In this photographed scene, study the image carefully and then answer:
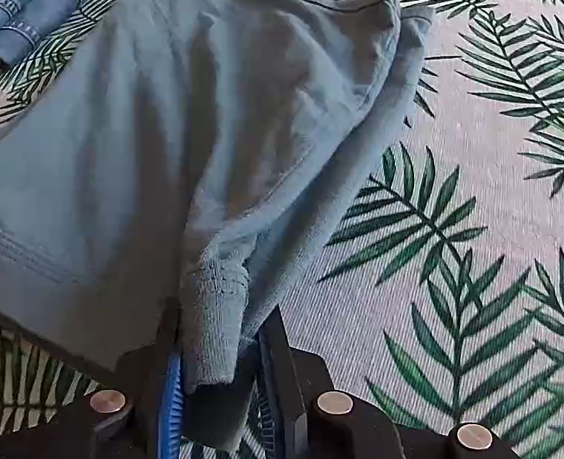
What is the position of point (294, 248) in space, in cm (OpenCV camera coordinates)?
(0.4, 0.6, 14.3)

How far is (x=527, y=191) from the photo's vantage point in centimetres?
16.9

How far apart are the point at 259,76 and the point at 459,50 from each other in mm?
123

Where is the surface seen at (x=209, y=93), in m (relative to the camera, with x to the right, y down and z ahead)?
(-0.029, -0.055, 0.186)

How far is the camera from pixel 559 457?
11.0cm

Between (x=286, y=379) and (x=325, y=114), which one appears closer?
(x=286, y=379)

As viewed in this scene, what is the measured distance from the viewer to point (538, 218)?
6.31 inches

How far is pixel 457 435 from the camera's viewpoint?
0.073m

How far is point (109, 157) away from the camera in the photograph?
0.176 metres

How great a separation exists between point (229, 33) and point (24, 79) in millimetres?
174

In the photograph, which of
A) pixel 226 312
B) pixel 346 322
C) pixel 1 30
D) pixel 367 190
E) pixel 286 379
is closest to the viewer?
pixel 286 379

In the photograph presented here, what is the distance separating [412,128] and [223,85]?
0.084 m

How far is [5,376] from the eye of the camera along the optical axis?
152 mm

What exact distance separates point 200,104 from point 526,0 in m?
0.249

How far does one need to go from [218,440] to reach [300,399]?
0.039 meters

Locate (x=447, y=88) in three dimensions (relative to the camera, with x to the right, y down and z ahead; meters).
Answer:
(0.083, -0.067, 0.214)

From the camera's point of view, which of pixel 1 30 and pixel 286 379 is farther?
pixel 1 30

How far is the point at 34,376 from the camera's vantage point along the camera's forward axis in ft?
0.494

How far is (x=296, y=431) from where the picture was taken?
76mm

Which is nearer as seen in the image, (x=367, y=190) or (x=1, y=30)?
(x=367, y=190)

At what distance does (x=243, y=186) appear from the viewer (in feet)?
0.497

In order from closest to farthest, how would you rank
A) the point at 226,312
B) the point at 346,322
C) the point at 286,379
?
1. the point at 286,379
2. the point at 226,312
3. the point at 346,322

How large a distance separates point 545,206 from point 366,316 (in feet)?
0.280
